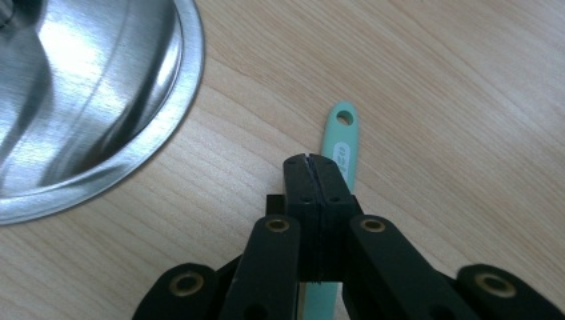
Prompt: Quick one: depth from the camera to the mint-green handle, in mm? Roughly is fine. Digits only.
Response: 125

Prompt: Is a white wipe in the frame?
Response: No

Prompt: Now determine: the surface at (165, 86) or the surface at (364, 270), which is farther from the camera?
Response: surface at (165, 86)

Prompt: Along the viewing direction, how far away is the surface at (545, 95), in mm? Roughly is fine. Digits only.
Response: 153

